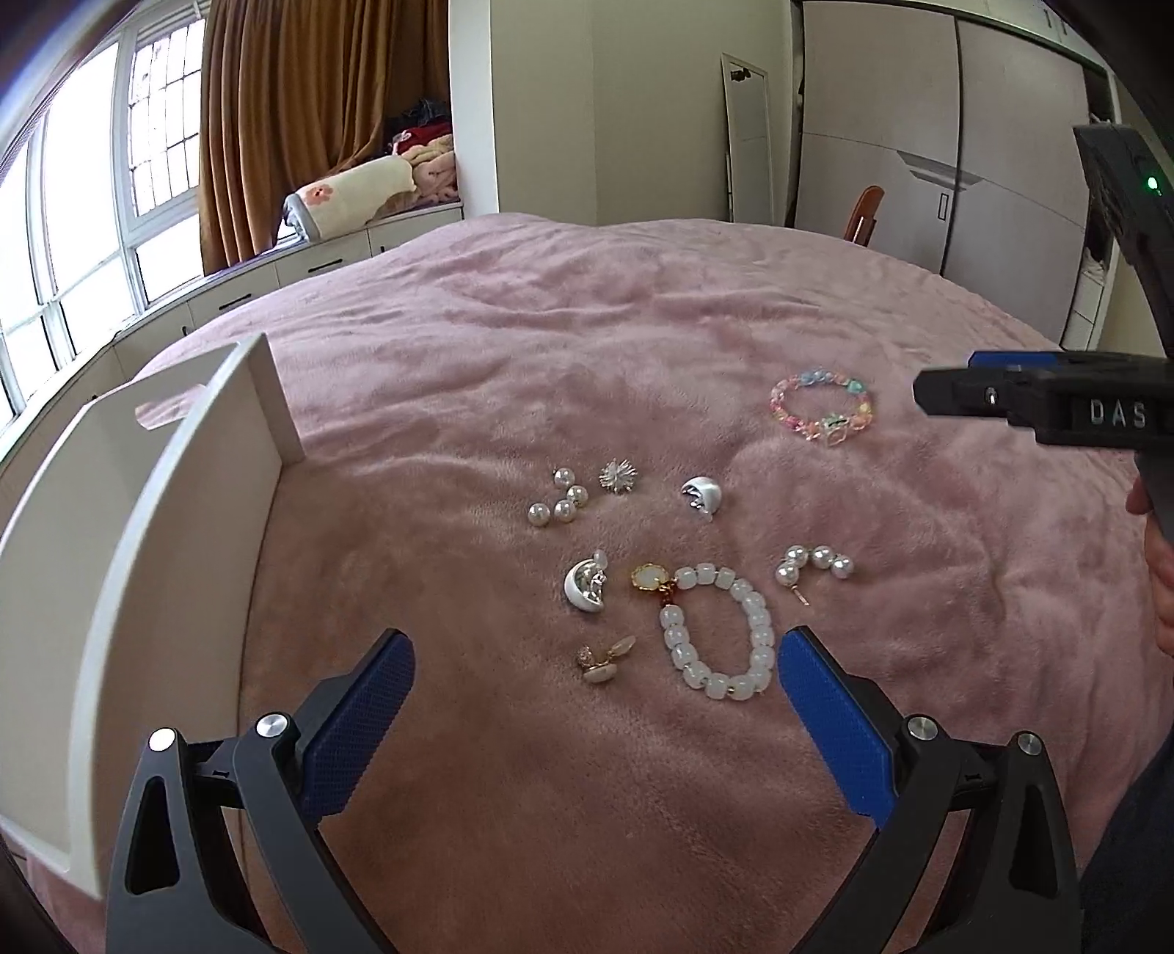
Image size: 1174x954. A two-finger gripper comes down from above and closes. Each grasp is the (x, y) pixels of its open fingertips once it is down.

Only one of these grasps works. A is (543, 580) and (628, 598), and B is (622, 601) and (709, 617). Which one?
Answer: A

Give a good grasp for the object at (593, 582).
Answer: [[547, 589], [625, 588]]

